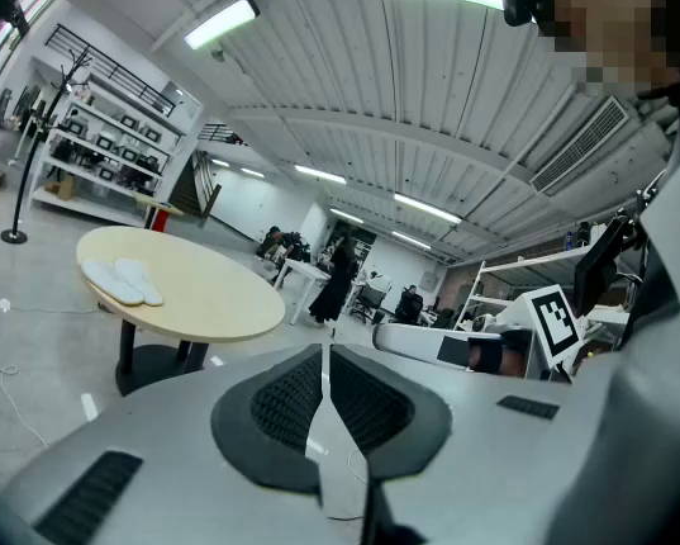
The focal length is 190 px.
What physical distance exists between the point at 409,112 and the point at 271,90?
6.929ft

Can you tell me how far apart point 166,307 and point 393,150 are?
323.8 centimetres

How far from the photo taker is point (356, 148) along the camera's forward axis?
297.5 cm

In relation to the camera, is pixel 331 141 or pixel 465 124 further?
pixel 331 141

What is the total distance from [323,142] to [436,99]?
234.2cm

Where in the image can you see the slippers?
(129,276)

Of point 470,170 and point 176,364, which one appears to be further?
point 470,170

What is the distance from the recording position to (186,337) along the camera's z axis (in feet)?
1.42

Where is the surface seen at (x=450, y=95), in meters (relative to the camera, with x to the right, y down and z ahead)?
(1.110, -1.668, 1.272)

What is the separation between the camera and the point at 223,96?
243.3 centimetres

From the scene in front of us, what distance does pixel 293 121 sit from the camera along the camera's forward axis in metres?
2.46

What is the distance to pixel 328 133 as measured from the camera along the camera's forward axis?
2.82 metres

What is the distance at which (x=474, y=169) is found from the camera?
209.0cm

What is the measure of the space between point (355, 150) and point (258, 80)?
1.98 meters

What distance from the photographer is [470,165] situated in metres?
2.07

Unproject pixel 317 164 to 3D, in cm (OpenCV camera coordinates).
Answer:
(-54.3, -267.5, 425.5)

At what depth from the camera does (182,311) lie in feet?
1.63

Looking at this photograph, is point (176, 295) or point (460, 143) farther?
point (460, 143)
